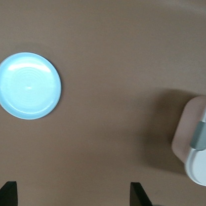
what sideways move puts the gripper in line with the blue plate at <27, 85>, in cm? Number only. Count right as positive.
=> -15.5
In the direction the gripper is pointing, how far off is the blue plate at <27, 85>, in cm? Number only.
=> 39.5
